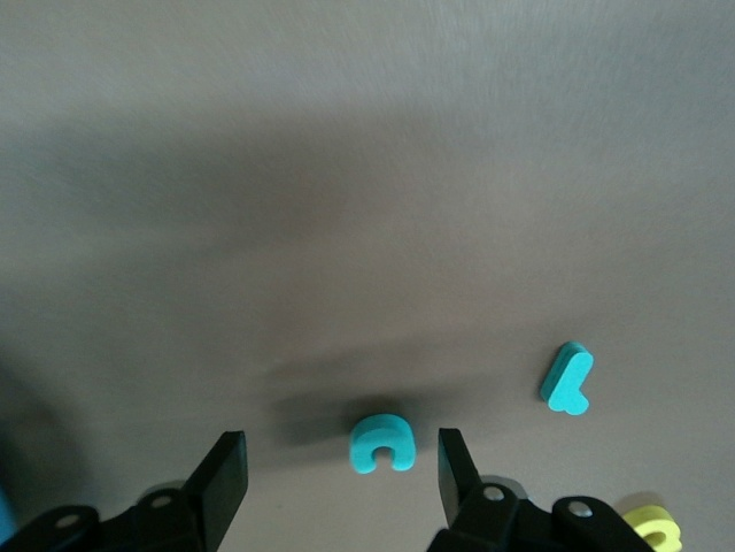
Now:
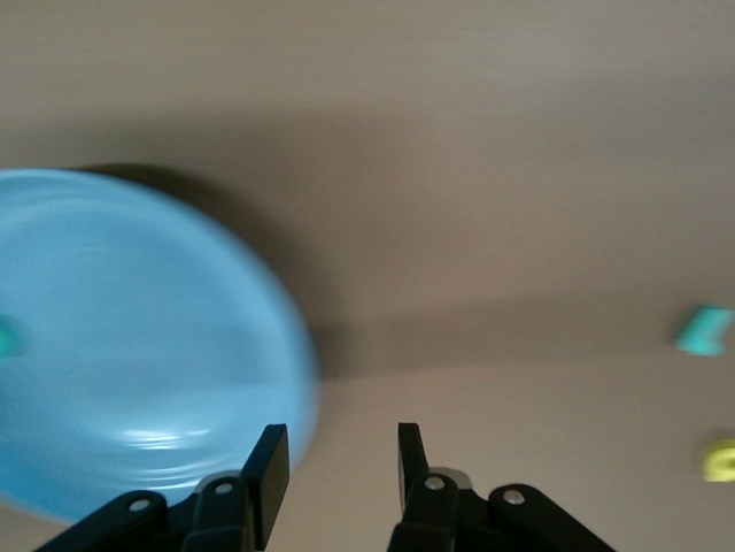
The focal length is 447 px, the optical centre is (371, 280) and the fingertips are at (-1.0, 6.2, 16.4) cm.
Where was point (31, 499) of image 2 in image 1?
out of view
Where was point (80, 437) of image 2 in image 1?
out of view
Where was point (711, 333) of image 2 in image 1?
[572, 384]
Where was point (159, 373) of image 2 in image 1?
out of view
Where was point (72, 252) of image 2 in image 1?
out of view
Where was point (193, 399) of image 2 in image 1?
out of view
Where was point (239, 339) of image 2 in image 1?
out of view
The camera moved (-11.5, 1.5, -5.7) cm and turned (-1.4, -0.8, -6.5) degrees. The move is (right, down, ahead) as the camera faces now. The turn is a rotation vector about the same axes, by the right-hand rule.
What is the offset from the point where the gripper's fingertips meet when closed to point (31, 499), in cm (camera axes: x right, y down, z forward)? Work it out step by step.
Same point in image 1: out of view, so can't triangulate
Depth by eye ≈ 23.9 cm
Right of the camera ≈ -18.3 cm
Down from the camera ≈ 11.8 cm
Offset = (right, down, depth) - fingertips = (-18.3, 11.8, 23.9) - (-1.0, 6.2, 16.4) = (-17.3, 5.6, 7.5) cm
Between the fingers? no
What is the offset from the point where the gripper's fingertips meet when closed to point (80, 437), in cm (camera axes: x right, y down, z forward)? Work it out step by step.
Same point in image 1: out of view, so can't triangulate
Depth by eye ≈ 24.2 cm
Right of the camera ≈ -15.9 cm
Down from the camera ≈ 8.6 cm
Offset = (right, down, depth) - fingertips = (-15.9, 8.6, 24.2) - (-1.0, 6.2, 16.4) = (-14.9, 2.4, 7.8) cm
Between the fingers? no
